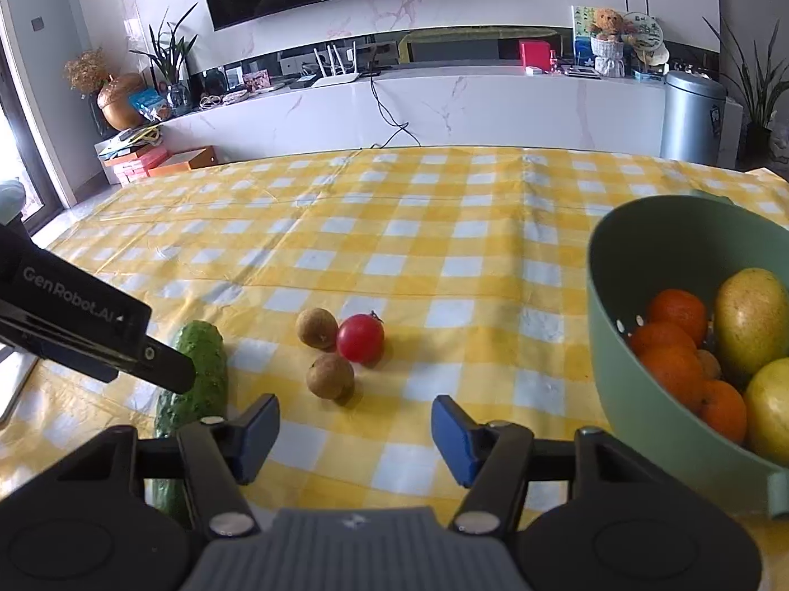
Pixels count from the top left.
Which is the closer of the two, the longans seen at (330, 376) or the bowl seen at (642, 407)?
The bowl
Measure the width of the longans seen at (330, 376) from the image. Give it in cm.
Approx. 2.7 cm
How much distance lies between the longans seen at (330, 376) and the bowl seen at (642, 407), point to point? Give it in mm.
Approx. 157 mm
